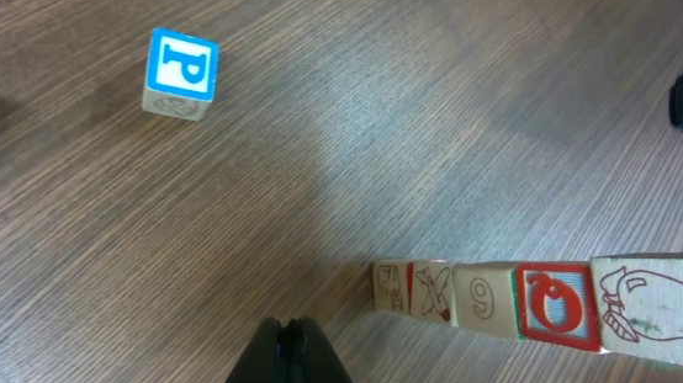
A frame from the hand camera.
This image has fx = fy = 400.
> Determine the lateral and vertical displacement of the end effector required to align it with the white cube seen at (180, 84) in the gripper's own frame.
0.05 meters left, 0.04 meters up.
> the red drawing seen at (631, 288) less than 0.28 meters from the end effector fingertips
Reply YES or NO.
YES
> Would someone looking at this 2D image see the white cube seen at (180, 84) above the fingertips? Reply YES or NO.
YES.
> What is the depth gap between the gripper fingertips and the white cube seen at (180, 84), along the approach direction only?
Approx. 0.11 meters.
